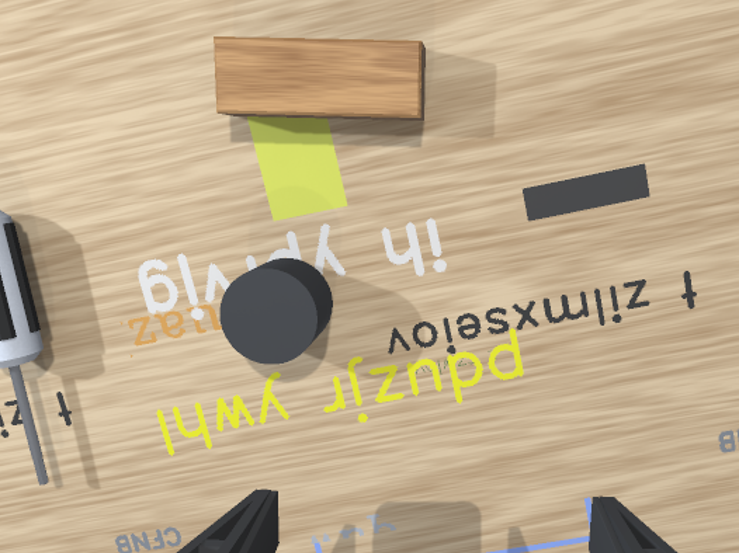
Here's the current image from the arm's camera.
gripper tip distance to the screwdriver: 18 centimeters.
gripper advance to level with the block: 11 centimeters.
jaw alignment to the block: Left: 4 centimeters / up: 8 centimeters.
